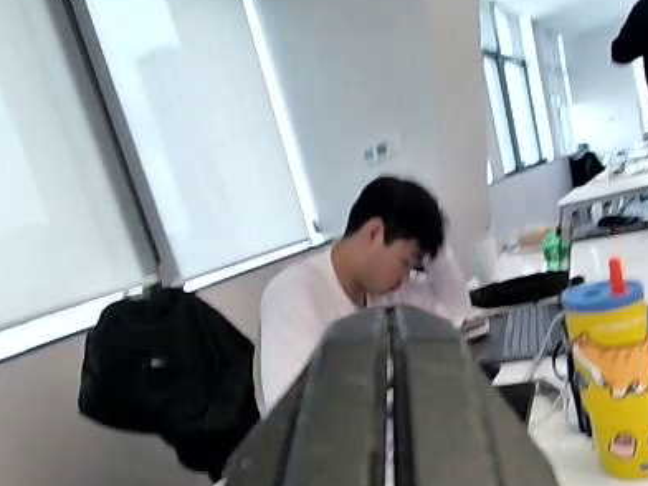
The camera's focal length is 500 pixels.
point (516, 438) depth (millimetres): 60
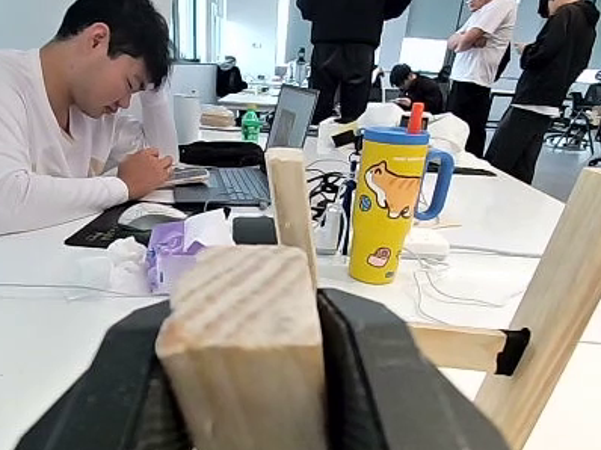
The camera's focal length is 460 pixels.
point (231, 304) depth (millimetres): 76
